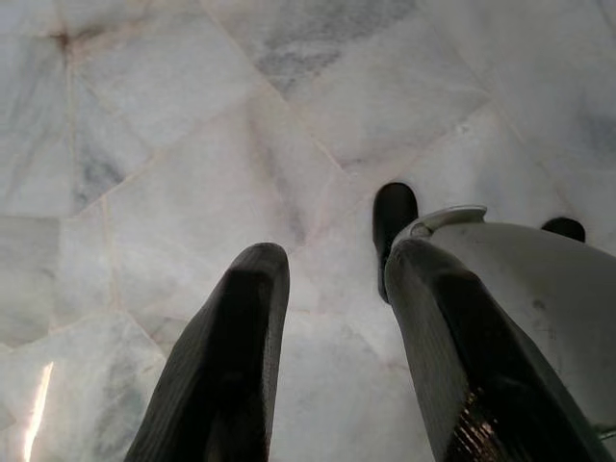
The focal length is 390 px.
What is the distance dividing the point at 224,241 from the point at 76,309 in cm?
32.1

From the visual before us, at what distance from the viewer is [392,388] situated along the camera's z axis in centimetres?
67.2

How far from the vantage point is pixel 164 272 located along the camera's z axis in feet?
2.305

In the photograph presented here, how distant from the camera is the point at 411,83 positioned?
62.6 cm

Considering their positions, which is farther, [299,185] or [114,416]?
[114,416]

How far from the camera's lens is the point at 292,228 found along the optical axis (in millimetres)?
667

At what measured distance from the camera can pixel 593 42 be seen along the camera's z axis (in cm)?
59.1

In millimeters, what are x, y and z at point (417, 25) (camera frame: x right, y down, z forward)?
(168, -325, 616)

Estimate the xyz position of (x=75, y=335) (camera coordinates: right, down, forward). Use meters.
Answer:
(-0.446, 0.198, 0.737)

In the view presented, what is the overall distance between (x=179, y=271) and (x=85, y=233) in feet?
0.633

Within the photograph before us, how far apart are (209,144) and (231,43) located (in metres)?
0.172

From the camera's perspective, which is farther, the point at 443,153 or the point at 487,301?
the point at 443,153

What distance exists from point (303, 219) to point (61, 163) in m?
0.458

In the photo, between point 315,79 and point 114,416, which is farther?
point 114,416

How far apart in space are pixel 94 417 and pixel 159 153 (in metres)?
0.521

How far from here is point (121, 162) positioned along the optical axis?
694mm

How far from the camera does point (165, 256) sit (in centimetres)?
70.0

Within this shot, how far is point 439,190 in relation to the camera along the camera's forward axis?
63.6 cm

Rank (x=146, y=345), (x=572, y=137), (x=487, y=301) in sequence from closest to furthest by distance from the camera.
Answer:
1. (x=487, y=301)
2. (x=572, y=137)
3. (x=146, y=345)

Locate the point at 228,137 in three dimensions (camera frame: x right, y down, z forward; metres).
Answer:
(-0.141, -0.159, 0.667)

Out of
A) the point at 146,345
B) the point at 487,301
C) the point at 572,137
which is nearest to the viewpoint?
the point at 487,301

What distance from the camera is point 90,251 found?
2.352 ft

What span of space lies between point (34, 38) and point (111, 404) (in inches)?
26.93
